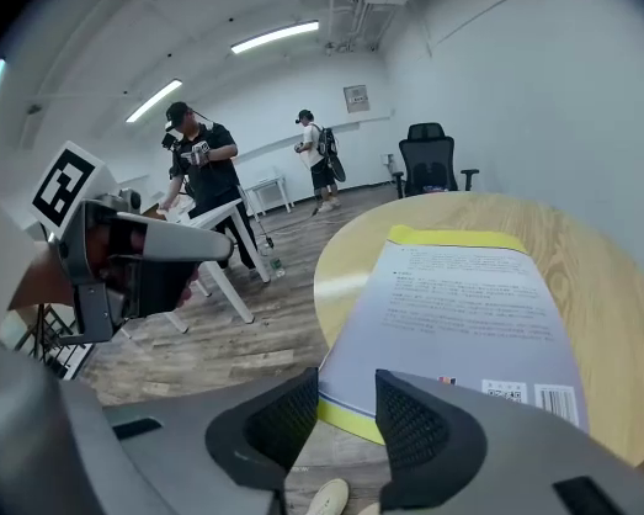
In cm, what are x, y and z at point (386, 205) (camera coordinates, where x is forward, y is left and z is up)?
(44.3, -15.7, 13.3)

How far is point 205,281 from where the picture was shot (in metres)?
2.227

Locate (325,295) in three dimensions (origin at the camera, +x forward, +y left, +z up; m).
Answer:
(0.216, -0.004, -0.044)

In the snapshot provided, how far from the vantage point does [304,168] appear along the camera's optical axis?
4042 millimetres

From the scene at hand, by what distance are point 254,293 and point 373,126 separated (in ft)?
13.220

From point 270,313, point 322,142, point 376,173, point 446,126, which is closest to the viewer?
point 270,313

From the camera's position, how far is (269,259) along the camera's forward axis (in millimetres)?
2195

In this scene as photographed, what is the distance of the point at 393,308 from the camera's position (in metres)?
0.151

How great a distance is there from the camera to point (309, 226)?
110.68 inches

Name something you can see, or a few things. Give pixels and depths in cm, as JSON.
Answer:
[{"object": "book", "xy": [474, 302], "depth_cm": 12.2}]

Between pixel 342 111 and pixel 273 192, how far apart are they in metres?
2.309

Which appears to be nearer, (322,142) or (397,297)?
(397,297)

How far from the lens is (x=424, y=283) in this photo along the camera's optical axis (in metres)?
0.162

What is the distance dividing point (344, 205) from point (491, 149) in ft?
7.842

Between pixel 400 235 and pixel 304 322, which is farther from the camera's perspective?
pixel 304 322

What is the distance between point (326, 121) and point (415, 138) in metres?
2.728

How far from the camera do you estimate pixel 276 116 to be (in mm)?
3479

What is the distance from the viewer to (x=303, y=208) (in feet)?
12.795
